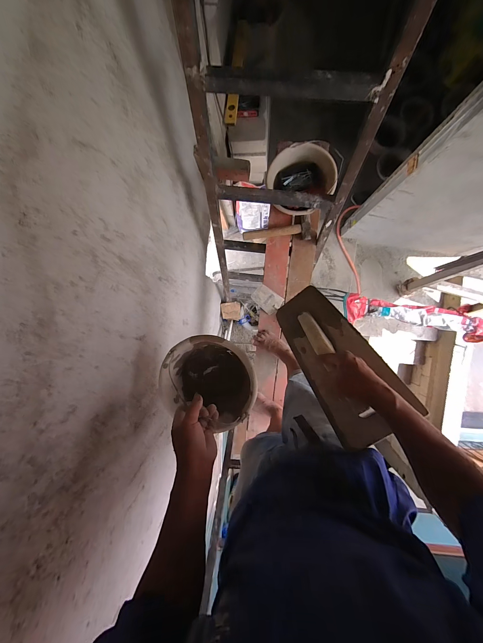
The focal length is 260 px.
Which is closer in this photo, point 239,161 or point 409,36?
point 409,36

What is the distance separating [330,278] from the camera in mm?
2246

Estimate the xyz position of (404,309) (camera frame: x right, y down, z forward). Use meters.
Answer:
(1.086, -0.082, 1.720)

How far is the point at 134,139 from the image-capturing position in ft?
1.914

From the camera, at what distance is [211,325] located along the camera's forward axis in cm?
178.2

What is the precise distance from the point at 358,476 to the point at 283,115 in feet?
8.947

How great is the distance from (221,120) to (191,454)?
1.395 meters

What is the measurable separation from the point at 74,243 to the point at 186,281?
637 mm

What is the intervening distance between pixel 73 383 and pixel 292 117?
2656 mm

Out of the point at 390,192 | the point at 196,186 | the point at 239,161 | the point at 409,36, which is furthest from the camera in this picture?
the point at 390,192

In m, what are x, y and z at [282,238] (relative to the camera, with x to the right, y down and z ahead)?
(0.176, -0.359, 1.110)

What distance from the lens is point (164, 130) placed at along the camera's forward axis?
72.4 centimetres

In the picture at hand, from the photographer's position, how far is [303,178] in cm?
100.7

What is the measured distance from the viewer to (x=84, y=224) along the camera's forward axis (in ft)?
1.476

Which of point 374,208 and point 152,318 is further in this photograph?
point 374,208

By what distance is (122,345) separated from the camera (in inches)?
24.22

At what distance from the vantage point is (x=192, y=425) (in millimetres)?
447

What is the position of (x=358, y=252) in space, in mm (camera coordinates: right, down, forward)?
(1044, -621, 2313)

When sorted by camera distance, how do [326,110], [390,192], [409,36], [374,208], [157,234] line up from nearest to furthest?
[409,36], [157,234], [390,192], [374,208], [326,110]

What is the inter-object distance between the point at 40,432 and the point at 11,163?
376 mm

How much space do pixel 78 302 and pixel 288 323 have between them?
0.484 metres

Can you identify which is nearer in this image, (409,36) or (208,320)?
(409,36)

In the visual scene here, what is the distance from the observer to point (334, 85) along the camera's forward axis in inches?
21.78
